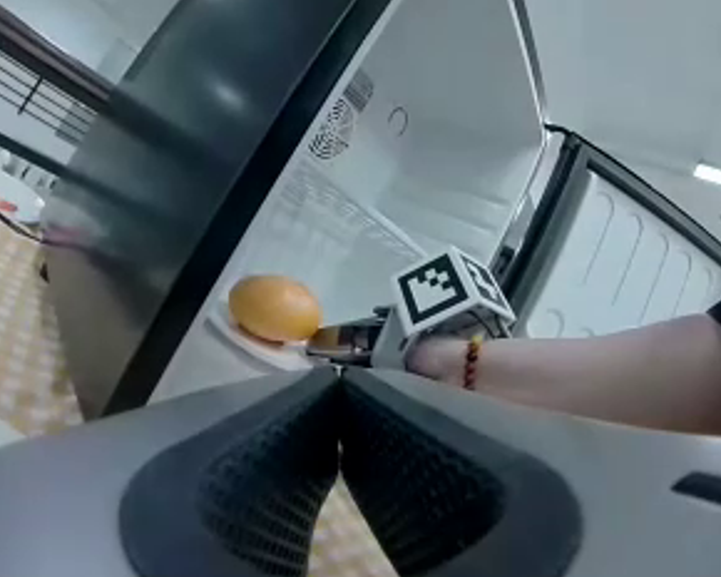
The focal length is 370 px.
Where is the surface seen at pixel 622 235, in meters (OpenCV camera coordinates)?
(0.376, -0.058, 0.484)

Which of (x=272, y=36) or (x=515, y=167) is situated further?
(x=515, y=167)

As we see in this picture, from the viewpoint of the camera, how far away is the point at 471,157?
1.733 feet

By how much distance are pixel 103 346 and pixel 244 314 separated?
165 mm

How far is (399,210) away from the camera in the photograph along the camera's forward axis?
0.57 meters

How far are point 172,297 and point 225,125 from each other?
0.10m

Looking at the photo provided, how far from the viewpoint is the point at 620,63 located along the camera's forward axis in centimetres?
245.0

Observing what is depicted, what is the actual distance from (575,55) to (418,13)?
3.35 meters

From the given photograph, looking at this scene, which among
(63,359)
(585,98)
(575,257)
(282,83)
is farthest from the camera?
(585,98)

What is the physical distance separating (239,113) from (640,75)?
12.275 feet

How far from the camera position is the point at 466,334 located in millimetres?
320

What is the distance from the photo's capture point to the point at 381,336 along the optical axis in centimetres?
32.8

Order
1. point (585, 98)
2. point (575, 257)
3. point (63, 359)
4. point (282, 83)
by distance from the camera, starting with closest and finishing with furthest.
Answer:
point (282, 83), point (63, 359), point (575, 257), point (585, 98)

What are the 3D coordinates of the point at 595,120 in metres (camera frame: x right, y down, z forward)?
(2.422, -1.552, 3.213)

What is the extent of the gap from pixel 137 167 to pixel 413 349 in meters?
0.26

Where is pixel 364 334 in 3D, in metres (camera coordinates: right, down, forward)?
(0.004, 0.043, 0.361)

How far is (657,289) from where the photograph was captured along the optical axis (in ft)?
1.64

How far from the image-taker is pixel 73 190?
308 millimetres

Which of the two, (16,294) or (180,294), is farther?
(16,294)

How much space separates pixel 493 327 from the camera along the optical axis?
0.32 meters

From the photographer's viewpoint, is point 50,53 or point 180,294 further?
point 50,53

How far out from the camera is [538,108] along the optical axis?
41.2cm

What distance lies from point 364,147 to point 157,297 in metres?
0.41
